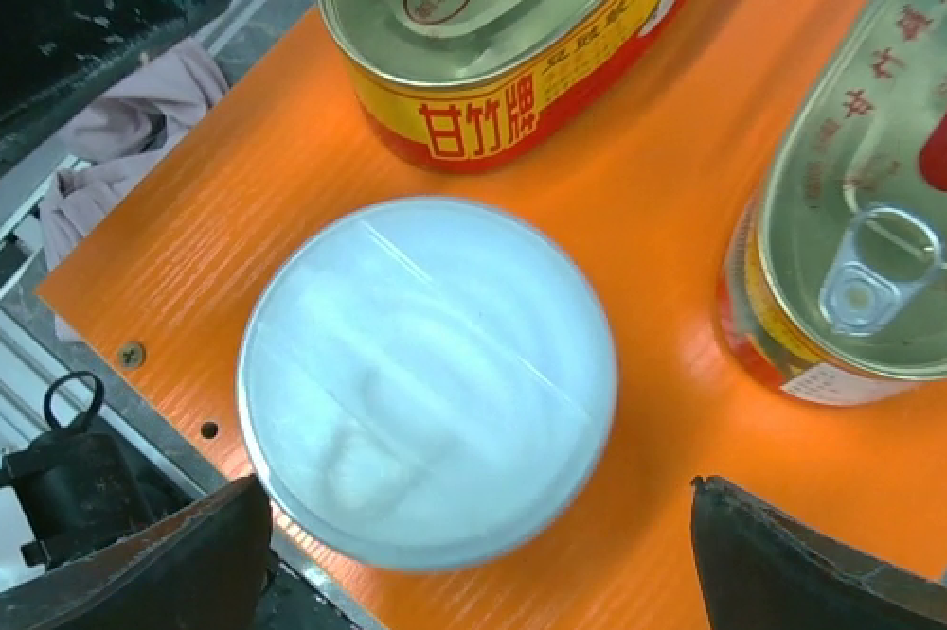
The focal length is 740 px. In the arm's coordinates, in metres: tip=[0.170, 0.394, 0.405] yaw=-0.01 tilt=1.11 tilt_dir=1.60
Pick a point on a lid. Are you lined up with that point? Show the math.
Lid: pixel (430, 367)
Where the gripper would land if lowered vertically: (477, 501)
Offset right in the picture ~ -0.006 m
Offset up in the picture ~ 0.021 m
Picture right, in the arm's axes = (cos(yaw), sin(yaw)) = (cos(-0.01), sin(-0.01)) = (1.000, -0.010)
Picture up, in the arm's axes = (-sin(yaw), cos(yaw)) = (0.010, 1.000)
Move = offset right * picture right + offset up * picture up = -0.006 * (1.000, -0.010) + 0.021 * (0.010, 1.000) = (-0.006, 0.021) m
Target = tip + move = (0.170, 0.394) + (-0.006, 0.021) = (0.164, 0.415) m
Distance to move = sqrt((-0.006)**2 + 0.021**2) = 0.022 m
Lined up (within 0.02 m)? 0.022 >= 0.02, so no
